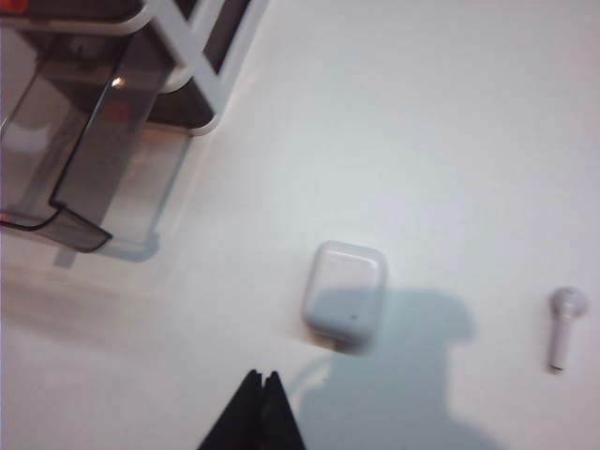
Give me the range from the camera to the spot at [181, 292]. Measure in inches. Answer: roughly 11.0 inches
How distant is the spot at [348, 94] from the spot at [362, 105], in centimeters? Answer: roughly 1.6 centimeters
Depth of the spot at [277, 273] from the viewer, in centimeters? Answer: roughly 27.2 centimeters
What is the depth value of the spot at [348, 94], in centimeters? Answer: roughly 32.0 centimeters
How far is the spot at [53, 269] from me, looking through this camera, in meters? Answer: roughly 0.306 meters
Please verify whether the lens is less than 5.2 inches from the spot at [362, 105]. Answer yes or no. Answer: no
